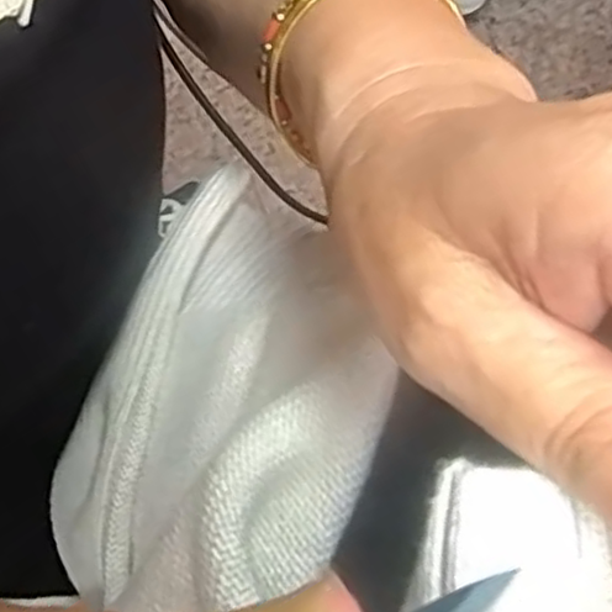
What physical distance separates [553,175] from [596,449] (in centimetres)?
3.9

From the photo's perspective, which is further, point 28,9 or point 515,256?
point 28,9

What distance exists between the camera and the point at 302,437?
0.626ft

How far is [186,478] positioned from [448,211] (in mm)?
137

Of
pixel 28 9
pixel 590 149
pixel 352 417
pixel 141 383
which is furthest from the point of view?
pixel 141 383

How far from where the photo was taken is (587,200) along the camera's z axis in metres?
0.114

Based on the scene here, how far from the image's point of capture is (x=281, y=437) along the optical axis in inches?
7.43

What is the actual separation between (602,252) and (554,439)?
0.028 m

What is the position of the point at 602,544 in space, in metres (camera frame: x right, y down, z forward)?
(0.045, 0.036, 0.129)

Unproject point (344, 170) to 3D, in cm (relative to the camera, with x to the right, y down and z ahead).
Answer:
(0.8, -2.8, 17.0)

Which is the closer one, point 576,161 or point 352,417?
point 576,161

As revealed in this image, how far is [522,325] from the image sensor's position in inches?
5.07

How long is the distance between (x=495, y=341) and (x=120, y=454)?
16.3cm

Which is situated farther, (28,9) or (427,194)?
(28,9)

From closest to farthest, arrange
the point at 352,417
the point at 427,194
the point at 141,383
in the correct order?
the point at 427,194, the point at 352,417, the point at 141,383

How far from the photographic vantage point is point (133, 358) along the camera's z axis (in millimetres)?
269

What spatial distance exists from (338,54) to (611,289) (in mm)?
105

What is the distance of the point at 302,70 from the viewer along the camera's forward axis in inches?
8.40

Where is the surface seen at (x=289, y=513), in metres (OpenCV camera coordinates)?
(-0.004, 0.049, 0.195)

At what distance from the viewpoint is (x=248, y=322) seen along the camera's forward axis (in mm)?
259

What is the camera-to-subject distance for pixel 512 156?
12.5 centimetres

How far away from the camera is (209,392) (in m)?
0.250
